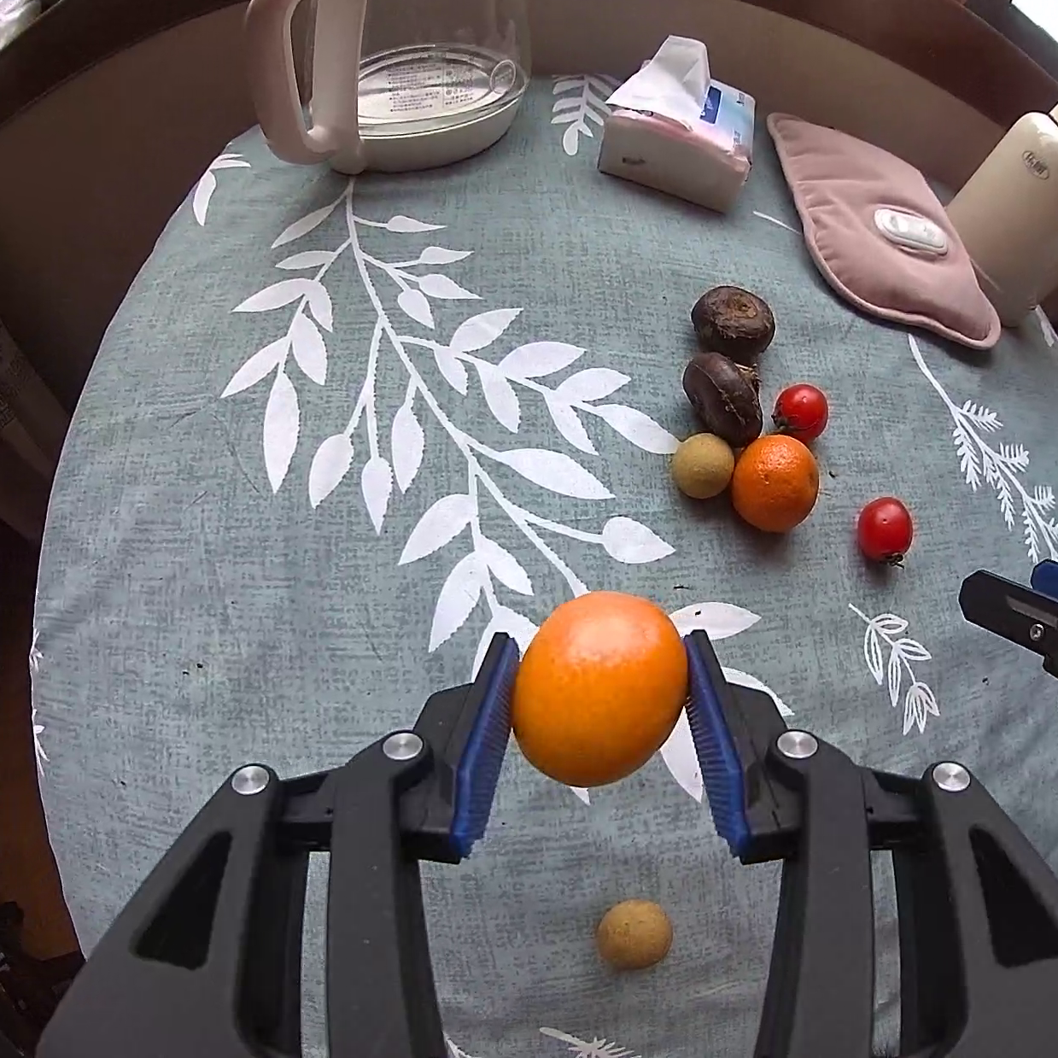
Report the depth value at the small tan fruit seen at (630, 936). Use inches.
The camera is 5.2 inches from the small tan fruit seen at (630, 936).
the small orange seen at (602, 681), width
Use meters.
About 0.035 meters across.
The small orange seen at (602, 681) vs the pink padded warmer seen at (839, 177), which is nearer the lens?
Should be the small orange.
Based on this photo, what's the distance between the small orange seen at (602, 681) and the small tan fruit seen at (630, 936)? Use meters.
Straight line: 0.114 meters.
